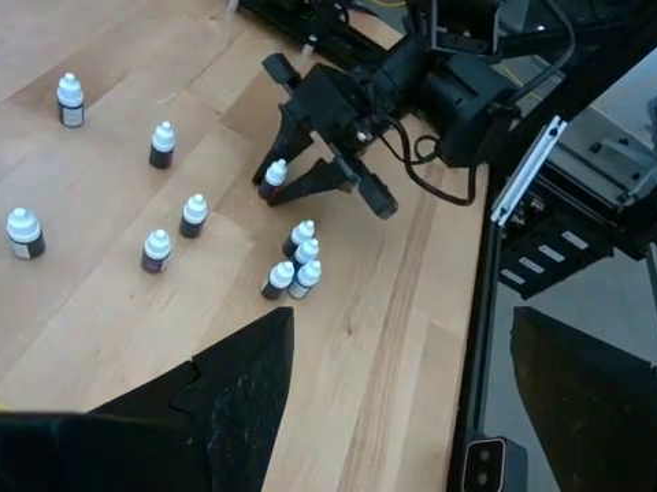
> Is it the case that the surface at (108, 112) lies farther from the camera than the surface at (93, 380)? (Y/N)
Y.
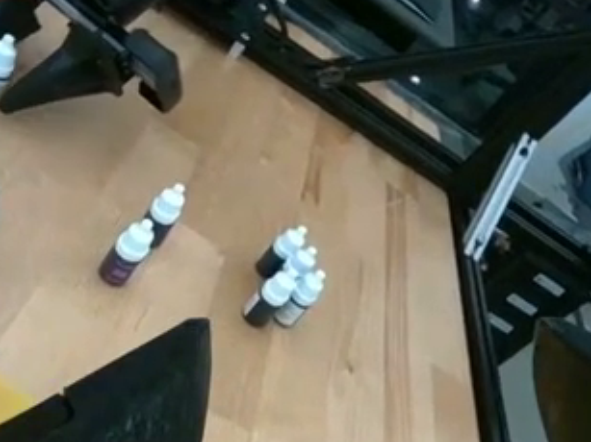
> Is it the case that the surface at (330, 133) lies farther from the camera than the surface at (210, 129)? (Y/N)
Y.
